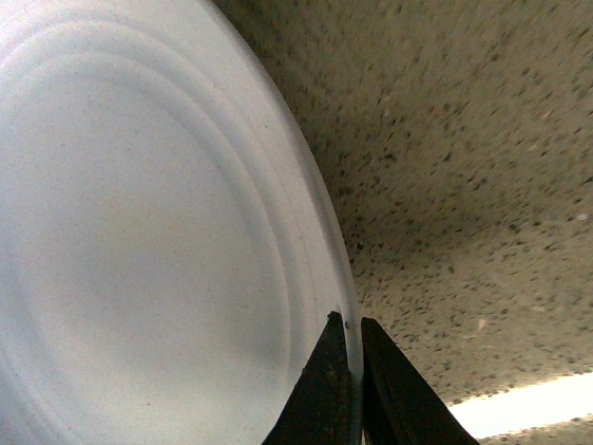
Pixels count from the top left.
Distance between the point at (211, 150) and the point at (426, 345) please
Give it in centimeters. 10.4cm
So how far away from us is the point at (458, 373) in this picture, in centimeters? 15.2cm
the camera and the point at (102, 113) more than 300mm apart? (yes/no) No
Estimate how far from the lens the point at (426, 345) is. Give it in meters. 0.154m
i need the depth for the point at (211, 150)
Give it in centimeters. 12.4cm
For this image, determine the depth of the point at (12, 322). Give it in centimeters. 18.5cm
